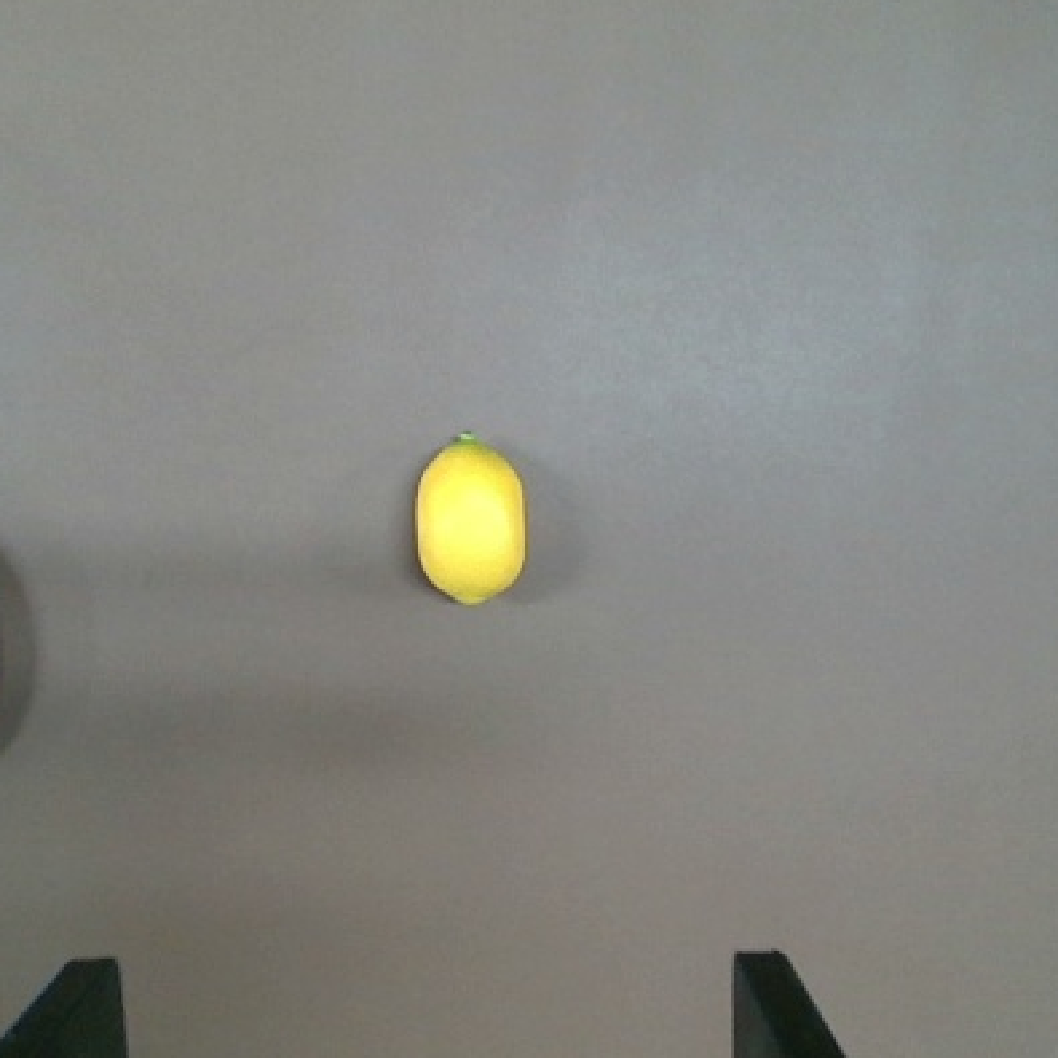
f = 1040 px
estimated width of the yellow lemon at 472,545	57 mm
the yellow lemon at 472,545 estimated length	91 mm
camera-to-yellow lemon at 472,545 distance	541 mm
